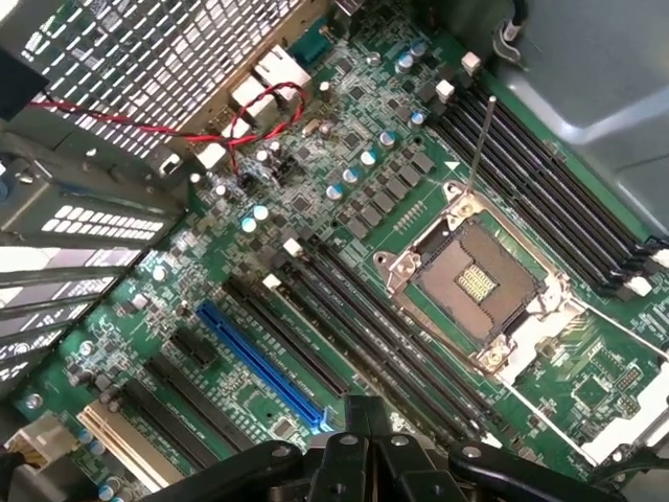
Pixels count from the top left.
[request] What's the camera's distance to point (165,283)?
A: 961mm
B: 472mm
C: 232mm
[reply] C
[request] Range to the socket at (476,281)?
A: 124mm
B: 439mm
C: 233mm
[reply] C
[request] What's the camera depth reading for point (548,403)?
A: 233mm
B: 107mm
[reply] A
[request] Is point (377,199) in front of point (192,92), as seen from the camera?
A: Yes
B: No
[reply] B
[request] In this picture, how far from the camera is point (558,105)?
A: 220mm
B: 473mm
[reply] A
[request] Find the distance between point (488,94) and the camera.
A: 110mm
B: 229mm
[reply] B
[request] Tell me if point (567,208) is beyond 510mm from the camera.
A: Yes
B: No
[reply] B
[request] I'm wondering how far the socket at (476,281) is from point (548,403).
A: 22mm
B: 34mm
C: 53mm
D: 81mm
[reply] D
